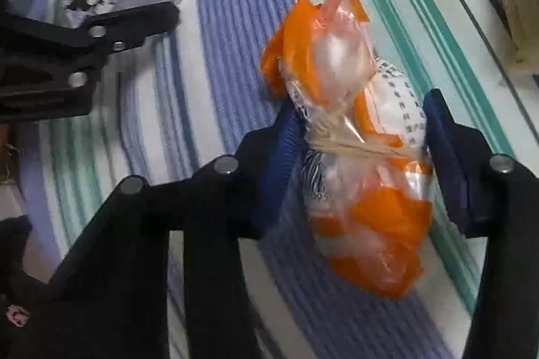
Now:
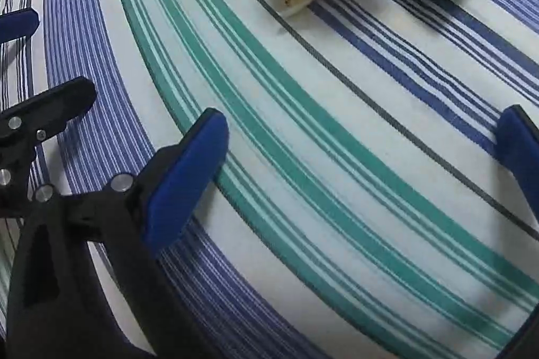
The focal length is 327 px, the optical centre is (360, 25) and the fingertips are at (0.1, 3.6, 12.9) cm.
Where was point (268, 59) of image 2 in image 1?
[488, 110]
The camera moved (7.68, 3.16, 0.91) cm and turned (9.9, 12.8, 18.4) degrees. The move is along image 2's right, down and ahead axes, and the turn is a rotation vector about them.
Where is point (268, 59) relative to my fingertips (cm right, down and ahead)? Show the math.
Same point in image 1: (488, 110)
Lens distortion: too large to triangulate
Depth by eye ≈ 12.9 cm
Right of the camera = (x − centre x) × depth / focal length = (268 − 360) × 12.9 / 327 = -3.6 cm
Down from the camera = (y − centre y) × depth / focal length = (59 − 25) × 12.9 / 327 = 1.3 cm
From the fingertips = (right, down, depth) − fingertips = (-3.6, 1.3, 12.9) − (0.1, 3.6, 12.9) = (-3.7, -2.3, 0.0) cm
Is that point where the fingertips would close? no
